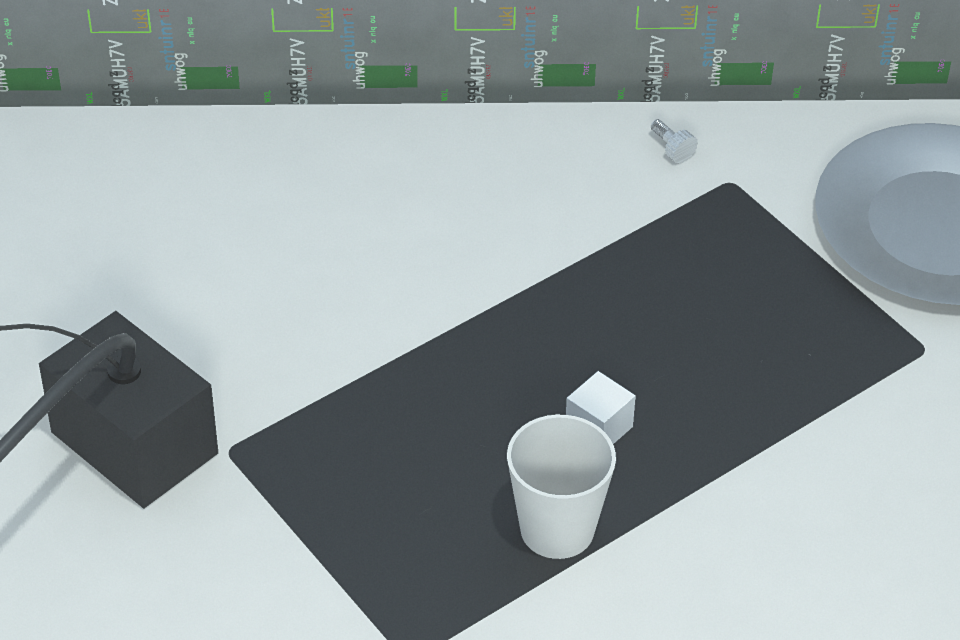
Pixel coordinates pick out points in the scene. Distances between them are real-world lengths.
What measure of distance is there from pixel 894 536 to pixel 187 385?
562mm

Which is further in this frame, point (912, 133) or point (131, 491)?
point (912, 133)

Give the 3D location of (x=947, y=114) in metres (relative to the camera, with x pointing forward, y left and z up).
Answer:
(2.217, -0.429, 0.189)

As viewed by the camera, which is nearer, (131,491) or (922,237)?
(131,491)

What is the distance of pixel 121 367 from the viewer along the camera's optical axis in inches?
73.27

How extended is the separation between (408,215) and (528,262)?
0.119 meters

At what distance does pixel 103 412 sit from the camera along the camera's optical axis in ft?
6.056

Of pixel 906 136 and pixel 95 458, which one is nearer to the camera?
pixel 95 458

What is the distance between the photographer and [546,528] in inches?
71.96

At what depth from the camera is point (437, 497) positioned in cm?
190.2

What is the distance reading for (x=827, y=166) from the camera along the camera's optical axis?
2.139m

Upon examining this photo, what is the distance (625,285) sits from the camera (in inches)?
81.19

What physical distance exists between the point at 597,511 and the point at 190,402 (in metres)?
0.324

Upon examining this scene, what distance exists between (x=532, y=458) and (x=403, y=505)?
11.4 cm

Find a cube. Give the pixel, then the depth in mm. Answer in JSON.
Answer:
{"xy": [603, 405], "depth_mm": 1918}

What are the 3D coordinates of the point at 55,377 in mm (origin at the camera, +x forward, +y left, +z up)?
(1873, 329, -45)

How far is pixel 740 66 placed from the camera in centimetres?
231.5

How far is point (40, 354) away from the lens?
2002mm
